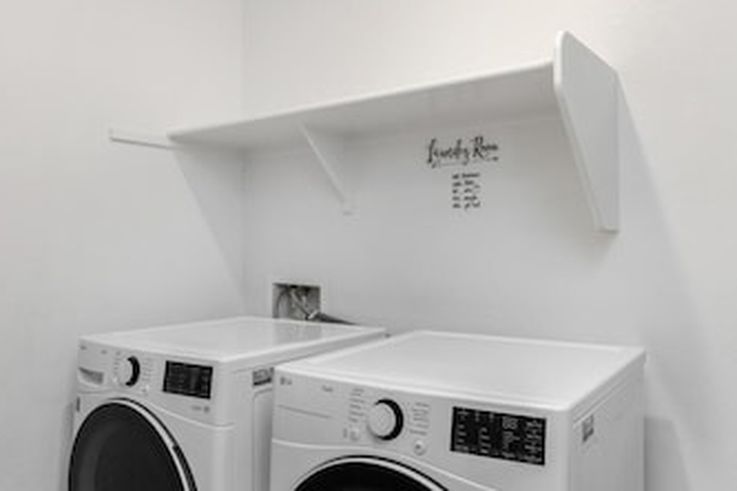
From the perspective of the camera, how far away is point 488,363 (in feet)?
4.83

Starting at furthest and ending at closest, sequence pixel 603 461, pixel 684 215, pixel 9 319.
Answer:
pixel 9 319 → pixel 684 215 → pixel 603 461

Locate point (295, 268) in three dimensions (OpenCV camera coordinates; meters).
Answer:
(-0.26, 0.08, 2.37)

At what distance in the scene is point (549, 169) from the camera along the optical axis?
1780 millimetres

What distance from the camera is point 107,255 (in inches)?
82.1

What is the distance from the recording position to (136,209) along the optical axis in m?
2.17

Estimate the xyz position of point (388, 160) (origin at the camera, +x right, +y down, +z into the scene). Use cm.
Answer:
(7, -27, 212)

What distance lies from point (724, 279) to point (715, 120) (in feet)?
1.25

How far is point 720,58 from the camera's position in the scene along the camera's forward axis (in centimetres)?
154

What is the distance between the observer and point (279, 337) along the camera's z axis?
1.85 m

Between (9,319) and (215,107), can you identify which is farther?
(215,107)

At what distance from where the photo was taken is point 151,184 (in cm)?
222

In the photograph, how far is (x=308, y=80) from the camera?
2.35m

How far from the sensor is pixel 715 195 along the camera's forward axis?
1.54 metres

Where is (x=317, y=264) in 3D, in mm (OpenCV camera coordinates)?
(-174, 67, 2306)

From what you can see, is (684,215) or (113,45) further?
(113,45)

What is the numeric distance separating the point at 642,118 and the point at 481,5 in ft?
1.95

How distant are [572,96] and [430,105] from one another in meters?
0.43

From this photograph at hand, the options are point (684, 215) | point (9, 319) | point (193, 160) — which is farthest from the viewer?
point (193, 160)

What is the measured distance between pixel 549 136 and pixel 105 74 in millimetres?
1382

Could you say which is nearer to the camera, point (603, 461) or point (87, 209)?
point (603, 461)

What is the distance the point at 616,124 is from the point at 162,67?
1495 mm

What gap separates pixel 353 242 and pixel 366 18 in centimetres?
74
